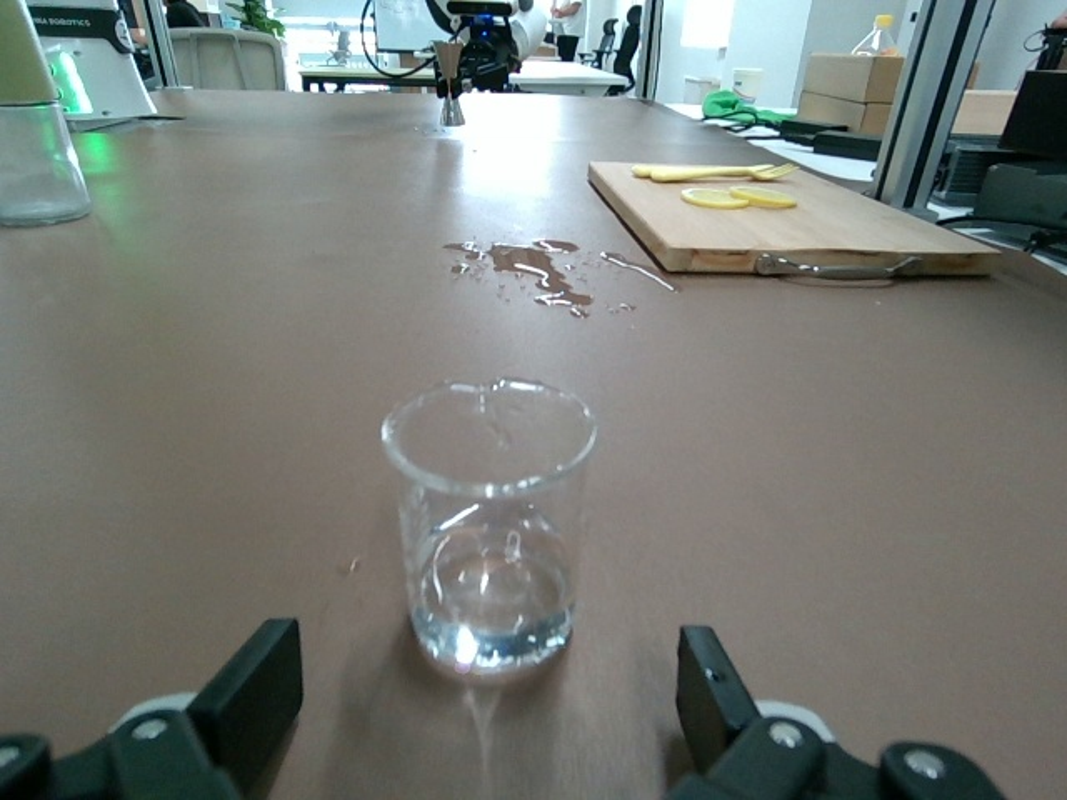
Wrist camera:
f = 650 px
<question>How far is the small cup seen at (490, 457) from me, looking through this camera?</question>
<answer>Somewhere near 212 mm.</answer>
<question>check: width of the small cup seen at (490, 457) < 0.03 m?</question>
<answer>No</answer>
